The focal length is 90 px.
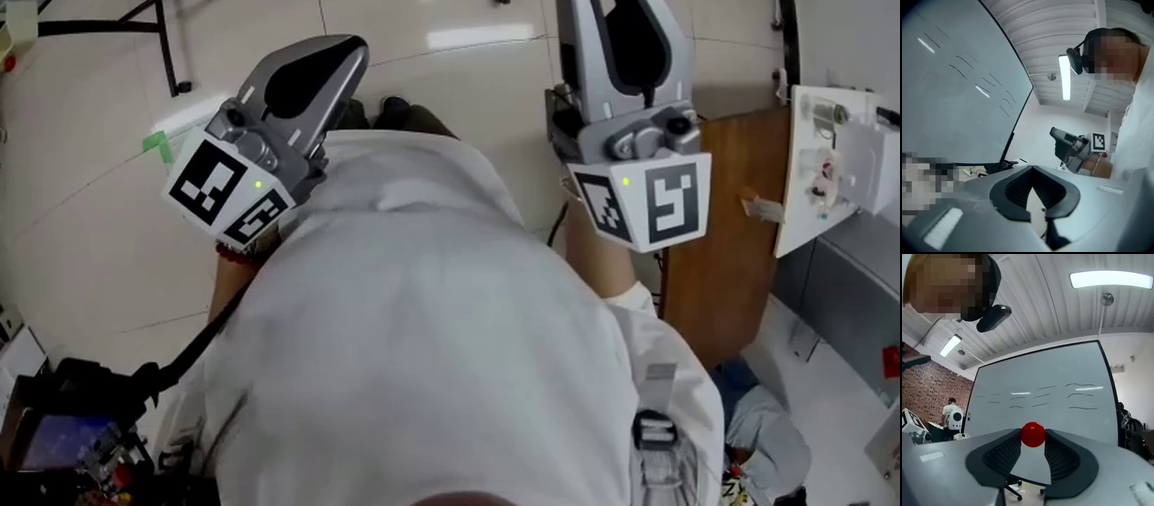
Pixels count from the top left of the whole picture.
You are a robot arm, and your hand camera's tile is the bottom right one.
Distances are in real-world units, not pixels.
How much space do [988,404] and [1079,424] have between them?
67.0cm

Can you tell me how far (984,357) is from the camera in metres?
2.785

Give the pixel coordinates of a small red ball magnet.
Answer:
(1033, 434)

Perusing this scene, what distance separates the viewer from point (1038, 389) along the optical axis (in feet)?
1.866

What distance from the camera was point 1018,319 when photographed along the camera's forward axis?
5.320 ft

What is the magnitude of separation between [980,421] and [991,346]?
84.69 inches

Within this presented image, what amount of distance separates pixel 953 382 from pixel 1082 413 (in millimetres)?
3887

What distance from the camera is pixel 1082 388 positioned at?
0.449 meters

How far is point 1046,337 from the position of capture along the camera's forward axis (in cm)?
195.7

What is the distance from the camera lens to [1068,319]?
4.833 feet

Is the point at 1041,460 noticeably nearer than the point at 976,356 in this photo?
Yes

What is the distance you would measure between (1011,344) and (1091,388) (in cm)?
219.0

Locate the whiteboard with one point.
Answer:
(1044, 395)

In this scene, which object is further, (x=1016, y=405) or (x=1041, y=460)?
(x=1016, y=405)

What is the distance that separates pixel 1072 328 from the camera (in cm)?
162.7

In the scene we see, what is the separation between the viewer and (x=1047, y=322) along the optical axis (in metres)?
1.609

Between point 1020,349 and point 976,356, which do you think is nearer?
point 1020,349

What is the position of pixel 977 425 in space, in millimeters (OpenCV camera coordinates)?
(-428, 381, 670)

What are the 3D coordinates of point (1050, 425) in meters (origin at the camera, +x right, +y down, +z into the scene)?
(0.120, 0.242, 0.439)
